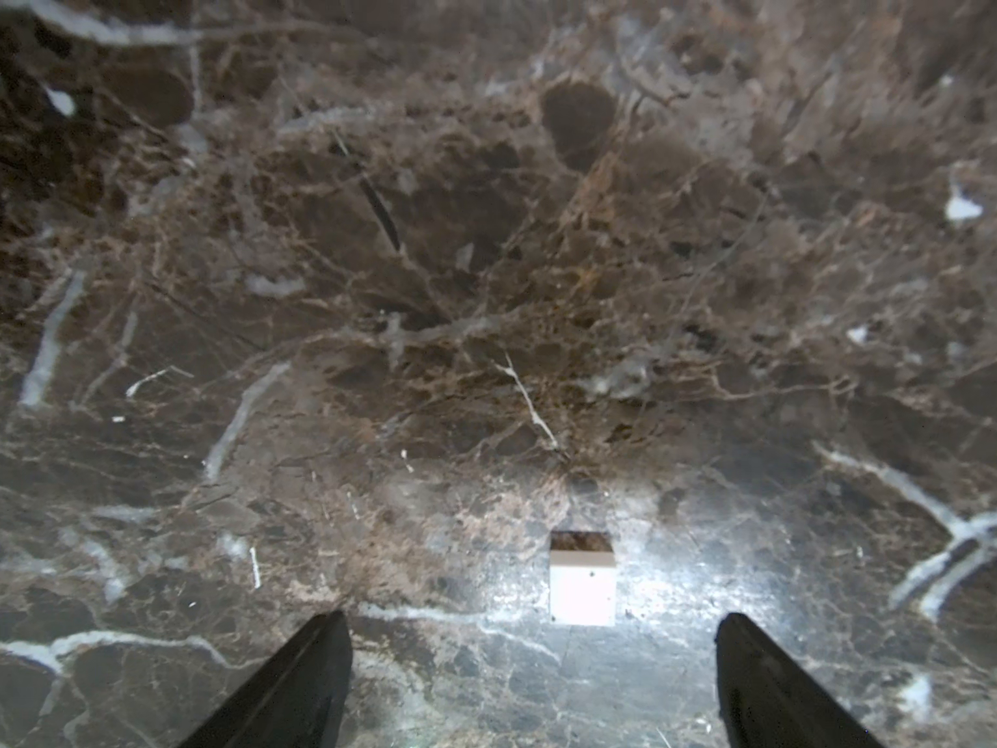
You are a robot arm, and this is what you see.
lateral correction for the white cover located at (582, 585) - 1.4 cm to the right
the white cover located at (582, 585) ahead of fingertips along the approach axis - 1.8 cm
